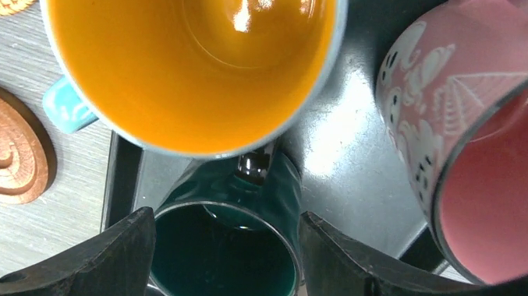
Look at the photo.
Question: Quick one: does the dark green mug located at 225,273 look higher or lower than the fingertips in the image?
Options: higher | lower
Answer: lower

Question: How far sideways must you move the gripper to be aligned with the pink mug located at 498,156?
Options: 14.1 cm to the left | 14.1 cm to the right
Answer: 14.1 cm to the right

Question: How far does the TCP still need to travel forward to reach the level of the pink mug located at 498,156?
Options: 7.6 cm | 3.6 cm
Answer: 3.6 cm

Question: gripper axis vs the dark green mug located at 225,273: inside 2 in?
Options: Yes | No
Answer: No

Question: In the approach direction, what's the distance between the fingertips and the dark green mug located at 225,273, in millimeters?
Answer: 10 mm

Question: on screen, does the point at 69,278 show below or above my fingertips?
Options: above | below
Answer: below

